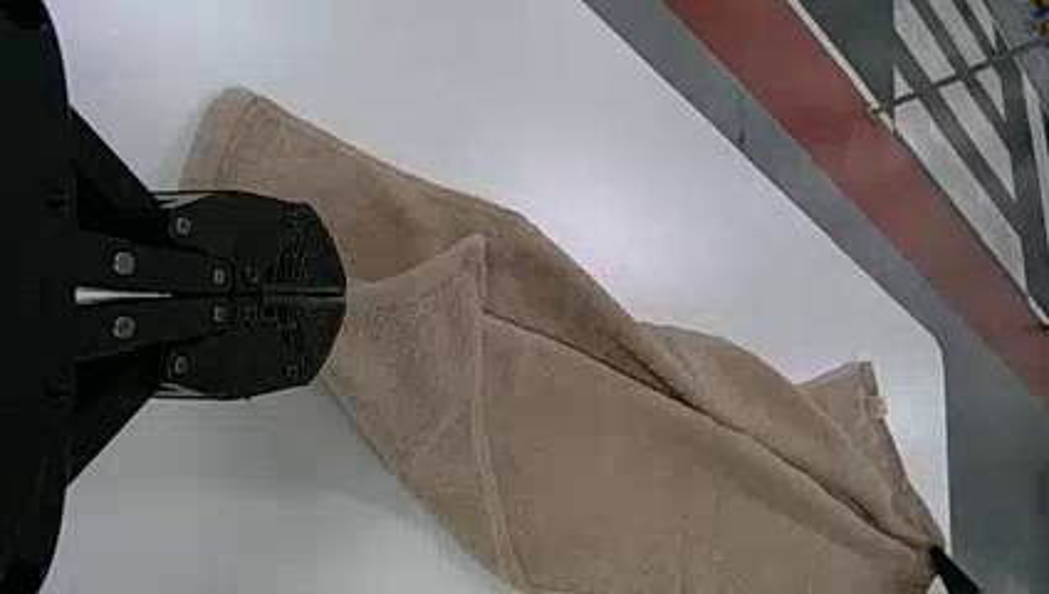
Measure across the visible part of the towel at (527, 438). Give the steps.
Actual size ≈ 19.9 cm
Endpoints: (477, 554), (595, 285)
Apparent size = sqrt((595 - 477)^2 + (554 - 285)^2) = 294 px
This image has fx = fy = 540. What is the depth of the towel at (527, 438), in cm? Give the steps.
Distance = focal length * actual size / apparent size = 540 * 19.9 / 294 = 36.6 cm
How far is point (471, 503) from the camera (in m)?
0.325
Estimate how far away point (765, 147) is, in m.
2.306
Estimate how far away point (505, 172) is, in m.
0.403
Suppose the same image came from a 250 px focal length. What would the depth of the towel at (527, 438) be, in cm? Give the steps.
Distance = focal length * actual size / apparent size = 250 * 19.9 / 294 = 16.9 cm
